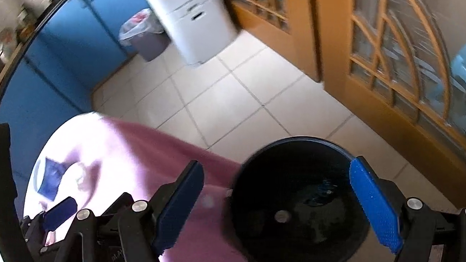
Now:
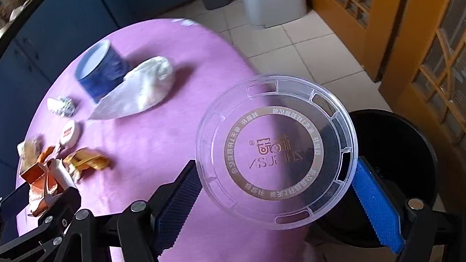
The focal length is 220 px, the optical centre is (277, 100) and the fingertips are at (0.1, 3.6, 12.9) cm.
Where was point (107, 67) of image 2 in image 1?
[50, 178]
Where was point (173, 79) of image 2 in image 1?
[90, 177]
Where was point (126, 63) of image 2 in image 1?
[63, 166]
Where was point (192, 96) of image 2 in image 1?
[105, 187]
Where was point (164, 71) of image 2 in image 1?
[80, 177]
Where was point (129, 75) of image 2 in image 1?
[62, 183]
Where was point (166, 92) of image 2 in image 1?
[89, 189]
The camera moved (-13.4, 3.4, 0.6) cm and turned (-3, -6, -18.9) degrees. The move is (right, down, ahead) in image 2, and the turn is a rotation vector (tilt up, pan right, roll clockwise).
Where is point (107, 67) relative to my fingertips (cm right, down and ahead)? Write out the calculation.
In image 1: (50, 178)
Lens distortion: too large to triangulate
Depth ≈ 21.2 cm
Right of the camera ≈ -21.2 cm
Down from the camera ≈ -4.1 cm
From the fingertips = (right, down, depth) - fingertips = (-21.2, -4.1, 21.2) - (0.1, 3.6, 12.9) = (-21.3, -7.7, 8.3) cm
If I closed now, would that point be between the fingertips? no
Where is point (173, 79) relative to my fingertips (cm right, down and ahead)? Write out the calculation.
In image 1: (90, 177)
Lens distortion: too large to triangulate
Depth ≈ 22.5 cm
Right of the camera ≈ -11.6 cm
Down from the camera ≈ -2.4 cm
From the fingertips = (right, down, depth) - fingertips = (-11.6, -2.4, 22.5) - (0.1, 3.6, 12.9) = (-11.7, -6.0, 9.6) cm
If I closed now, would that point be between the fingertips? no
